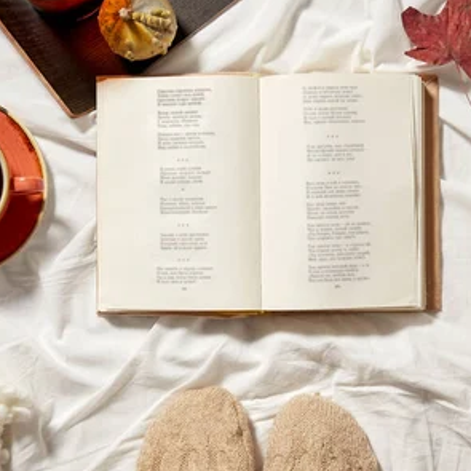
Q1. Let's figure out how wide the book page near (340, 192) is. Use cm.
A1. around 11.7 centimeters

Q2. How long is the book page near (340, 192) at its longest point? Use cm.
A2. around 17.2 centimeters

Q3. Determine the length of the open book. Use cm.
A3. around 25.0 centimeters

